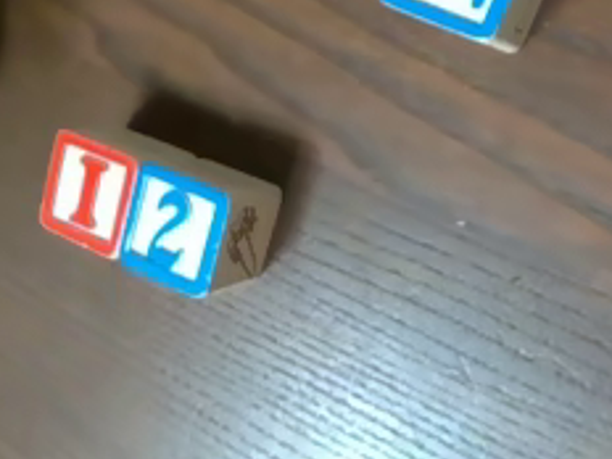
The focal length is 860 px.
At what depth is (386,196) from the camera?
0.233 meters

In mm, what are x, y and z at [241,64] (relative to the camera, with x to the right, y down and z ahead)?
(-19, -48, 249)

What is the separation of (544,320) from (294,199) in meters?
0.077

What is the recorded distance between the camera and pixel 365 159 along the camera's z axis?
23.5 cm

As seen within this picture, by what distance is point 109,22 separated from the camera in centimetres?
26.8

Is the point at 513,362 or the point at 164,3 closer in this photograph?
the point at 513,362

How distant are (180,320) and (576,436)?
0.399ft

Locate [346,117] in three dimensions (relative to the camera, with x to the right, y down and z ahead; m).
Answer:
(0.011, -0.031, 0.236)

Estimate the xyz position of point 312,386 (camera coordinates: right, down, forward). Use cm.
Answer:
(0.2, 4.6, 25.0)

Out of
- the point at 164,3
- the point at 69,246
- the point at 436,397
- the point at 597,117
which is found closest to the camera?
the point at 597,117

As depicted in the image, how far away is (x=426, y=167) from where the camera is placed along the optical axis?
22.8 cm

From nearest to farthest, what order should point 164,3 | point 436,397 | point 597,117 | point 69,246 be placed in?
point 597,117
point 436,397
point 164,3
point 69,246

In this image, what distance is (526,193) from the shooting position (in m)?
0.217

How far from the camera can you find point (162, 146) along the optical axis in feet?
0.840

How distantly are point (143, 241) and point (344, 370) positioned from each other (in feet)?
0.221

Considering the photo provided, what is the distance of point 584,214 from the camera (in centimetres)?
21.1

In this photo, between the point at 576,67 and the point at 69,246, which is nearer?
the point at 576,67

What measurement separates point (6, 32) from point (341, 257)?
0.140 meters

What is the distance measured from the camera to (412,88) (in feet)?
0.746

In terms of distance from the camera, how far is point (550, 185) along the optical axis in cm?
21.4

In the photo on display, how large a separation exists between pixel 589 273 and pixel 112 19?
161 millimetres

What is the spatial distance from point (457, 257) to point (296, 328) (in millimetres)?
53

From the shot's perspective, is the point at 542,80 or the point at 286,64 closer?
the point at 542,80
